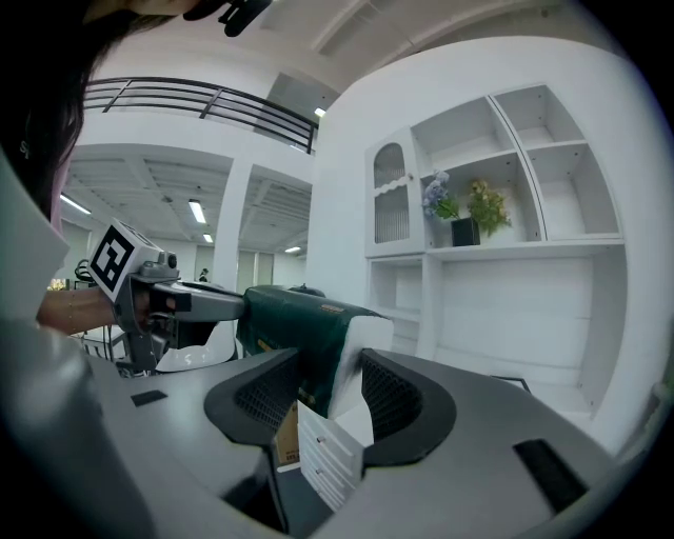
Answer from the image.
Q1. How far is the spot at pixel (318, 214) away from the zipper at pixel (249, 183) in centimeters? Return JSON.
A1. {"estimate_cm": null}

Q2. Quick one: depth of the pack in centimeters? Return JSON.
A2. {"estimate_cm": 11.6}

